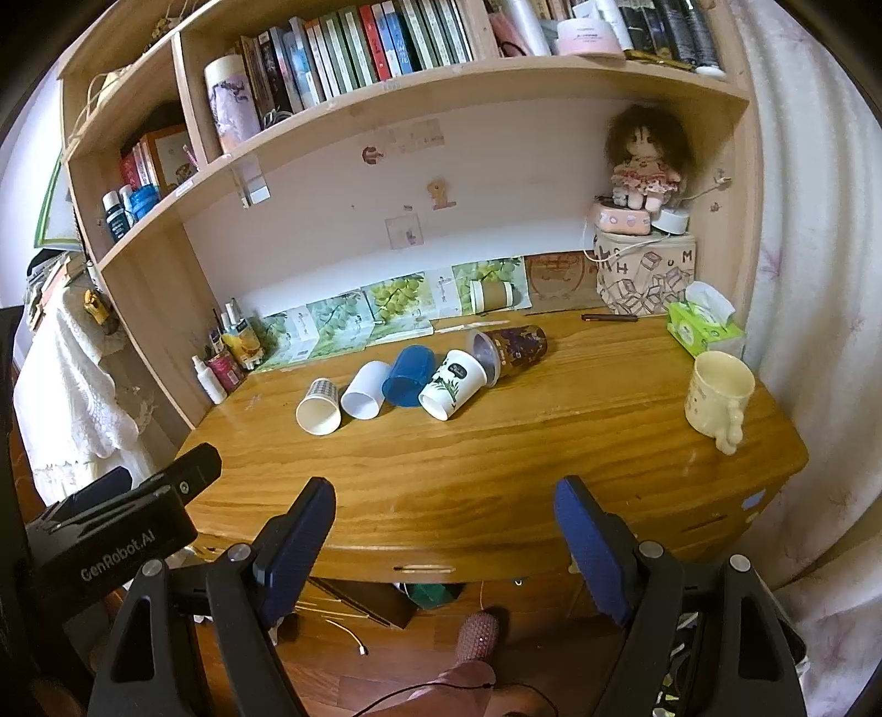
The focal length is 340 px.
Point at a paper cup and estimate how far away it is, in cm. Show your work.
Pixel: (317, 414)
Edges: (304, 397), (341, 420)
Apparent size = sqrt((341 - 304)**2 + (420 - 397)**2) = 44 px
Actual size ~ 6.9 cm
Depth = focal length * actual size / apparent size = 340 * 6.9 / 44 = 53.3 cm
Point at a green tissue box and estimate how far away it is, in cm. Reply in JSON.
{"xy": [693, 327], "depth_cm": 43.9}
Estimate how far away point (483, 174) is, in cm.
57.2
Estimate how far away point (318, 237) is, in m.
0.67
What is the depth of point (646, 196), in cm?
47.6
